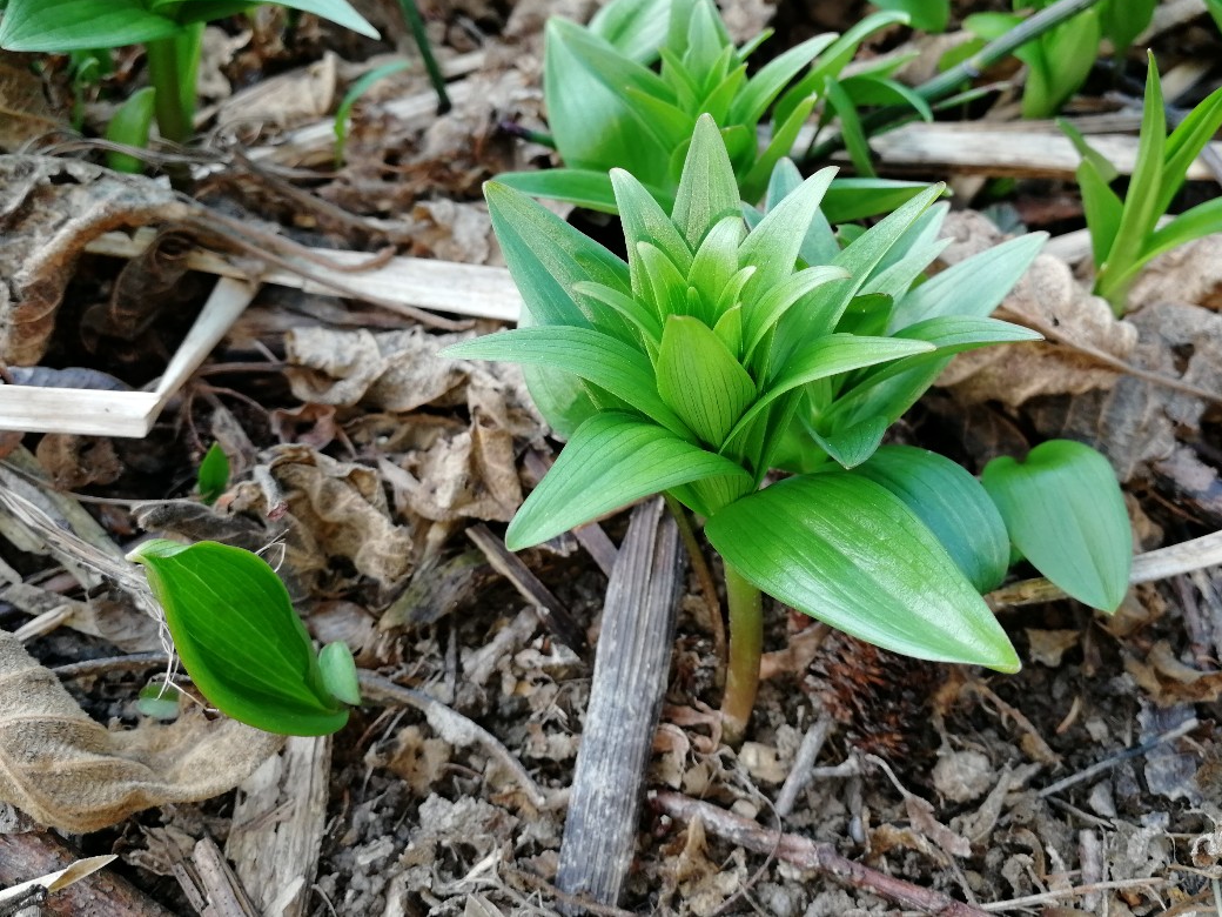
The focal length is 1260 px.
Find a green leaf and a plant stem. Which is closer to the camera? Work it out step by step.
Green leaf: pixel (860, 569), depth ≈ 30.8 cm
Plant stem: pixel (980, 59), depth ≈ 47.9 cm
Compare the depths: 30.8 < 47.9
Answer: green leaf
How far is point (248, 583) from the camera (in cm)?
35.1
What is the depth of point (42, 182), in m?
0.440
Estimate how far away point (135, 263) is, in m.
0.451
